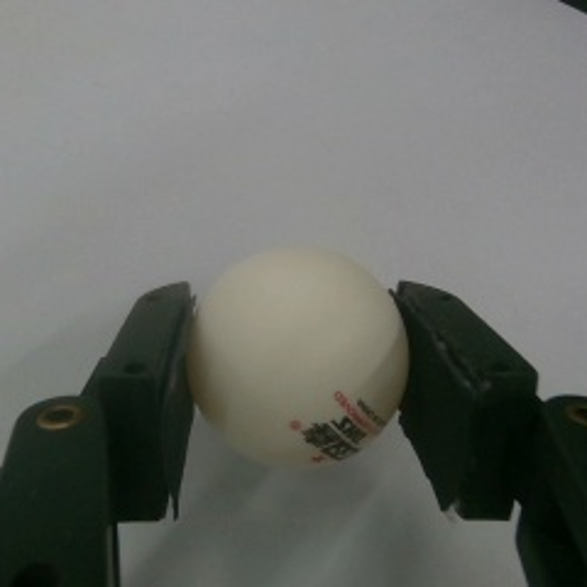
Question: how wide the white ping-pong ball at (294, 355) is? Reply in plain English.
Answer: The width of the white ping-pong ball at (294, 355) is 3.1 centimeters.

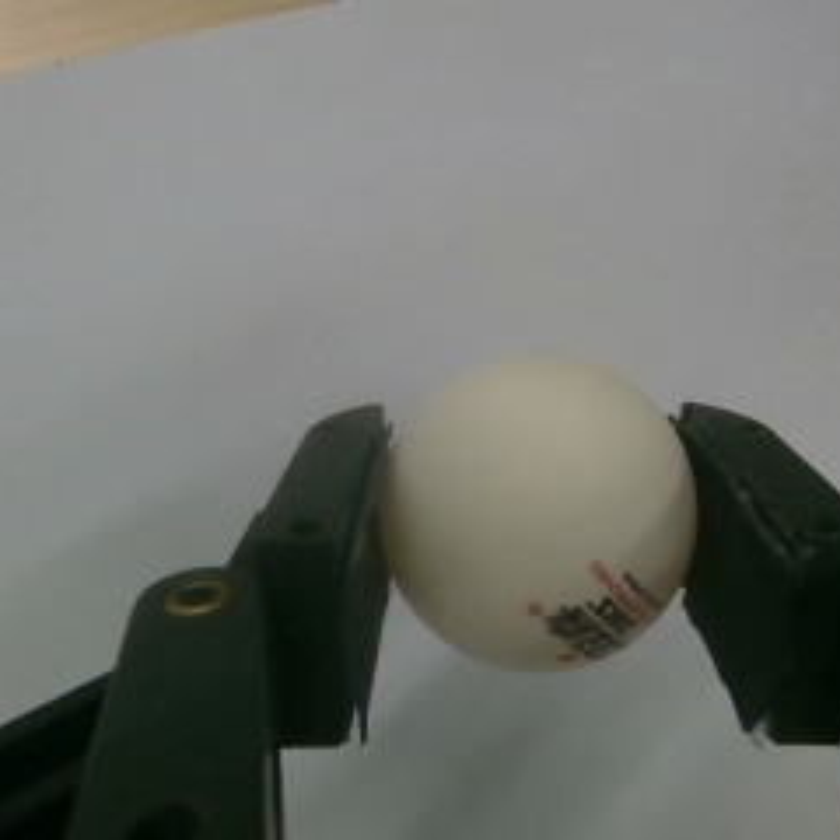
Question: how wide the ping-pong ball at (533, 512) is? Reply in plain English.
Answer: The width of the ping-pong ball at (533, 512) is 3.1 centimeters.

